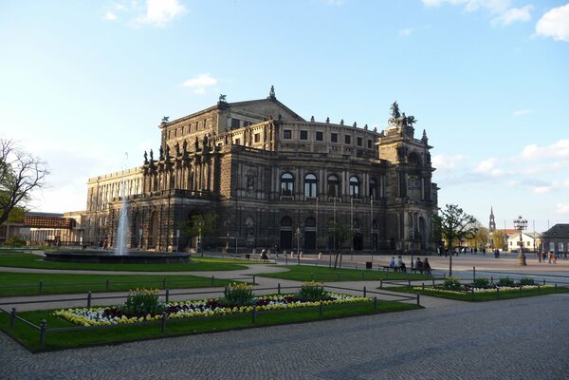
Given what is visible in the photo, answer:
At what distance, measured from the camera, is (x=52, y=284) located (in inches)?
789

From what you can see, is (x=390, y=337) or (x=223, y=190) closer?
(x=390, y=337)

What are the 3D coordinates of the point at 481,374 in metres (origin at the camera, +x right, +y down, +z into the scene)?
(4.49, 4.21, 10.45)

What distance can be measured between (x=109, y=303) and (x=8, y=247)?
7066cm

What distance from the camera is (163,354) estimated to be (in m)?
11.1

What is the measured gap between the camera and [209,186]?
249ft

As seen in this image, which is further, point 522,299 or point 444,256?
point 444,256

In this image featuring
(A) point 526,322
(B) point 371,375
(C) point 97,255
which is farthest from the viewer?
(C) point 97,255

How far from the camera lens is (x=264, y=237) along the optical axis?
7506 centimetres

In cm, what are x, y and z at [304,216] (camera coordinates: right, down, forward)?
(349, 446, 7831)

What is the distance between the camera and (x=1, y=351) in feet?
35.9

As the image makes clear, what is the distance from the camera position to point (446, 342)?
44.3ft

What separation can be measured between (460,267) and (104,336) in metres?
45.5

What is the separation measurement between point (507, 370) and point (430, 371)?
1935 millimetres

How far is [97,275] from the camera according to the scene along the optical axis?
28.8 m

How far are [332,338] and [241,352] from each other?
10.5ft

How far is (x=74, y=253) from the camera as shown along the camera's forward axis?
39750 mm

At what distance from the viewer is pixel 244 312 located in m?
16.0

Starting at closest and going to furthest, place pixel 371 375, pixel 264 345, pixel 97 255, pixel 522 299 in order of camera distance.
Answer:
1. pixel 371 375
2. pixel 264 345
3. pixel 522 299
4. pixel 97 255

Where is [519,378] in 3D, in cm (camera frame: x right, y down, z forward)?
(524, 420, 1022)

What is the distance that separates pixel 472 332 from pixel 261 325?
6.89 meters

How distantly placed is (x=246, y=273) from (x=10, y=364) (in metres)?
24.7
